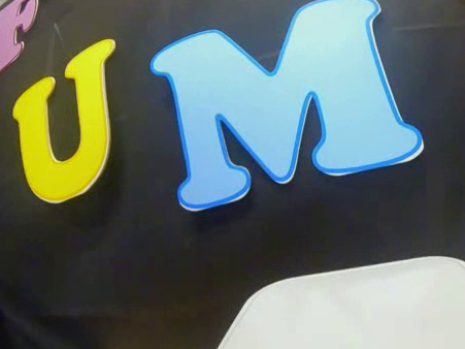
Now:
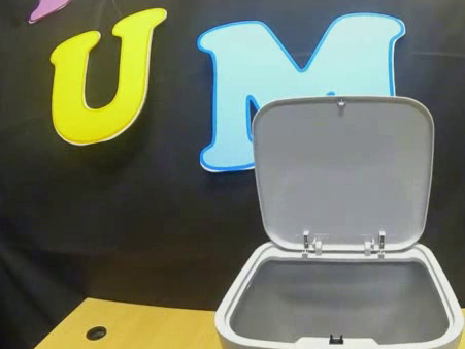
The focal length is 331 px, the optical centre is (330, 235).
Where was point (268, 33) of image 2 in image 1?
[226, 40]
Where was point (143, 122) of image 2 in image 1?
[114, 166]
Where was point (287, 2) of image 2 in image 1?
[240, 4]
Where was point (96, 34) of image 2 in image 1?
[51, 80]
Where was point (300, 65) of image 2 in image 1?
[269, 68]
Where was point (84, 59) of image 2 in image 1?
[43, 109]
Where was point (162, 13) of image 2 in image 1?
[110, 44]
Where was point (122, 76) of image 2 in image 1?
[82, 120]
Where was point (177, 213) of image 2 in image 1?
[173, 260]
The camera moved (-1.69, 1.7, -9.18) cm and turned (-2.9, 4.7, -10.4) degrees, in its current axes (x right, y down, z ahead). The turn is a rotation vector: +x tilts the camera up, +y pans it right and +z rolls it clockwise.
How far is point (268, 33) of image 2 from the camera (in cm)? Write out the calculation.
Same point in image 1: (226, 40)
Lens distortion: too large to triangulate
Depth by eye ≈ 44.9 cm
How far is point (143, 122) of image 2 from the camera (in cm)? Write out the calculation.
Same point in image 1: (114, 166)
Lens distortion: too large to triangulate
Depth by eye ≈ 50.6 cm
